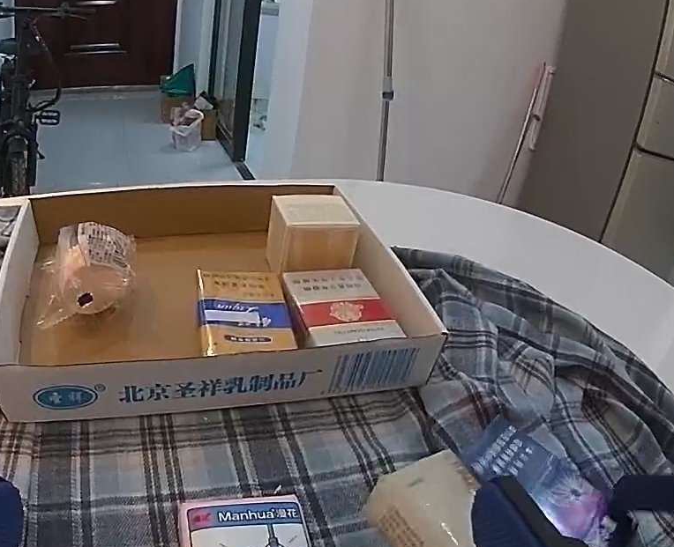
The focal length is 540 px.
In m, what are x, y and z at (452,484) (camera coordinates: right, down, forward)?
(0.047, 0.081, 0.199)

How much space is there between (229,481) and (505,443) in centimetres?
13.3

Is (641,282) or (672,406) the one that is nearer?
(672,406)

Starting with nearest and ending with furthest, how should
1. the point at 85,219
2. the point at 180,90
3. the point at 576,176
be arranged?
the point at 85,219, the point at 576,176, the point at 180,90

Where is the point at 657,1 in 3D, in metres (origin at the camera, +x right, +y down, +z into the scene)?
(1.023, -0.849, 1.309)

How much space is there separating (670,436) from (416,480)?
20.9 centimetres

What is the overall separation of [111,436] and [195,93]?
125.29 inches

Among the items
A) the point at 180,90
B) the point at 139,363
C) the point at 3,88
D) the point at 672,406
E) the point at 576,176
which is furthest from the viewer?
the point at 180,90

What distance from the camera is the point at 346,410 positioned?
11.42 inches

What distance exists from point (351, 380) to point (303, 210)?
12.5 centimetres

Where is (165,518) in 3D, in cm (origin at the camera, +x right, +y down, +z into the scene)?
(-7.2, 10.5, 20.7)

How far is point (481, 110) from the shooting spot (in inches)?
69.91

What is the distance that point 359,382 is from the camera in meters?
0.29

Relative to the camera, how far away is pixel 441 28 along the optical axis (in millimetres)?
1566

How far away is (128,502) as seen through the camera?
20.9 cm

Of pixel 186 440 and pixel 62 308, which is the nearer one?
pixel 186 440

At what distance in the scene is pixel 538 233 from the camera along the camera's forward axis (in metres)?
0.59

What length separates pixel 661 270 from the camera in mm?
1864

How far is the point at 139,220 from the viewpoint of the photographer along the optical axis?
14.99 inches

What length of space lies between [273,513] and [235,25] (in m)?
2.71

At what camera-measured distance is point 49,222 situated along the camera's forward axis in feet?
1.16

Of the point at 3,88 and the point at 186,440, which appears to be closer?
the point at 186,440

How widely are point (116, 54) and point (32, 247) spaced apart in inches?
153.08
